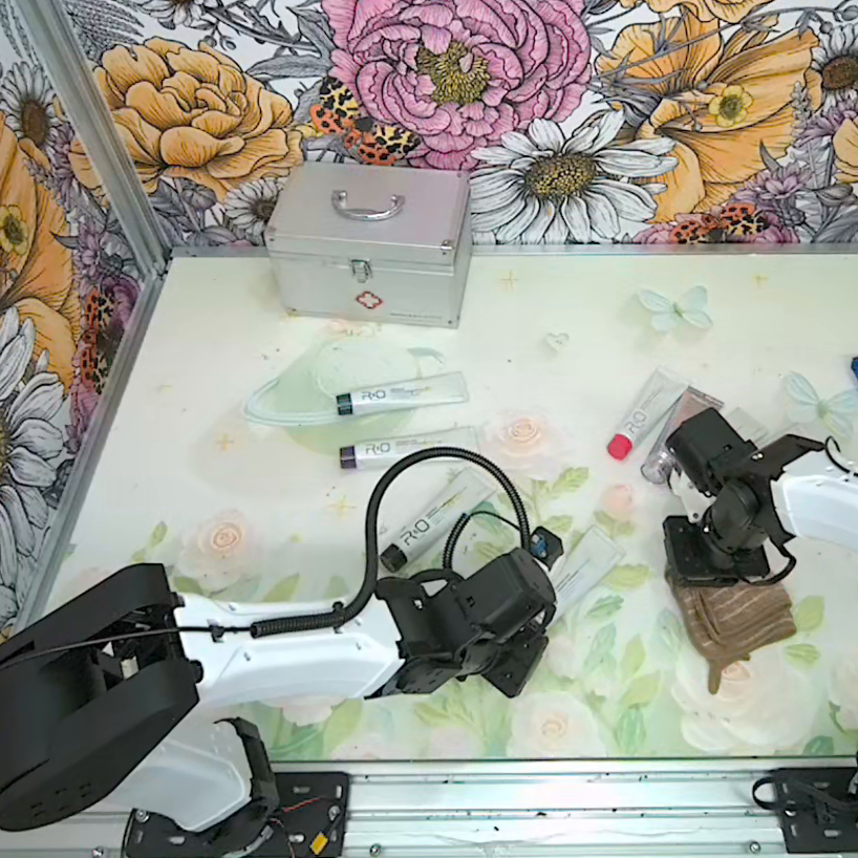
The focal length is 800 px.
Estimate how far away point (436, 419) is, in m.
1.05
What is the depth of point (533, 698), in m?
0.83
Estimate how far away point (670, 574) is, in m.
0.81
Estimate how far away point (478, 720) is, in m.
0.81
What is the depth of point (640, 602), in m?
0.89
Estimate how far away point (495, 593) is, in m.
0.66
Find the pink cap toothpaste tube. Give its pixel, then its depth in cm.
(663, 390), 106.6 cm
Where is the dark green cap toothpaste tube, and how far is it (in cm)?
(420, 392), 105.4 cm
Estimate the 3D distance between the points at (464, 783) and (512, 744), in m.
0.06
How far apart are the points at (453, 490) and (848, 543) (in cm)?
48.8
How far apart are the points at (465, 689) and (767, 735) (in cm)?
31.1
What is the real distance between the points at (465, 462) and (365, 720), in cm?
29.6
